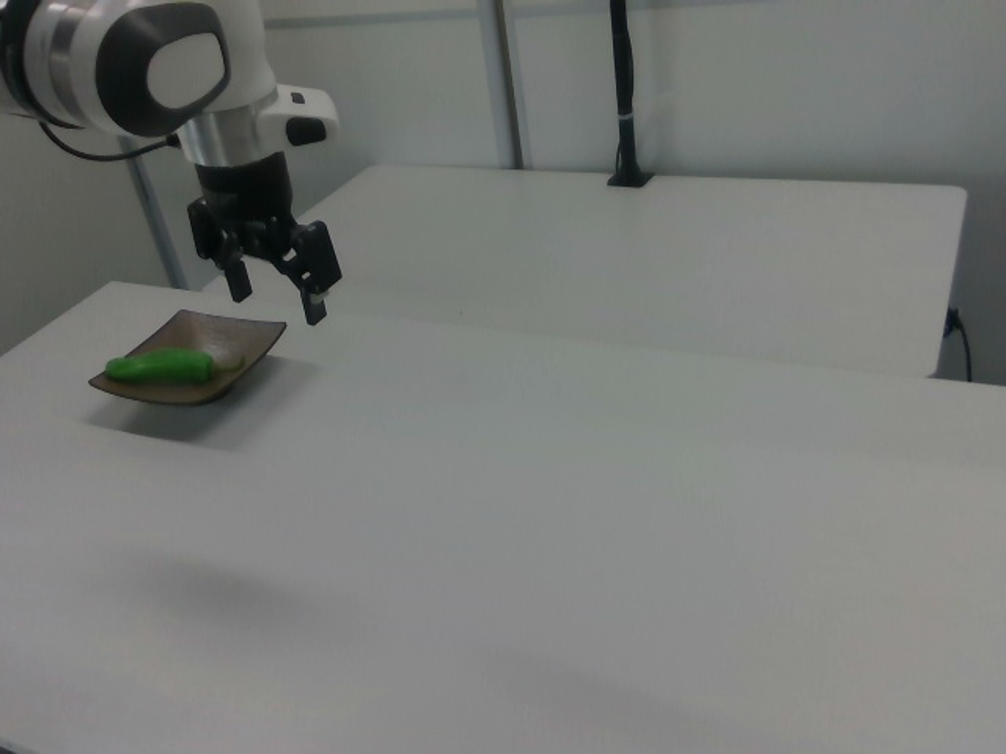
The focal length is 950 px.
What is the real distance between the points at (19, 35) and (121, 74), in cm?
9.1
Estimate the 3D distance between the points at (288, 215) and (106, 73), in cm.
22.2
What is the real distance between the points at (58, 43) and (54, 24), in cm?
1.7
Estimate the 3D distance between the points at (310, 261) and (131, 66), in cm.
23.4
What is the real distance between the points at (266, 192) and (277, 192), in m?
0.012
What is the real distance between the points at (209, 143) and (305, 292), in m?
0.159
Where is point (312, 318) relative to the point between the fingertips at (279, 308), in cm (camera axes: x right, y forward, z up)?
3.8, -3.2, -1.1
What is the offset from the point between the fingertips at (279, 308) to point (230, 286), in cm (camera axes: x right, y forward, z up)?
-4.7, 0.0, 2.1
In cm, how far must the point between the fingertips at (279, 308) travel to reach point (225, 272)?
6.0
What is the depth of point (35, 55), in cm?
66.2
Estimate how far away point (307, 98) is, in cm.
80.6
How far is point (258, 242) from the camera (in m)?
0.844
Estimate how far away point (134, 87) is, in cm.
65.1
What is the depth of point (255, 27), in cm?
74.2
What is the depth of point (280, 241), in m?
0.842
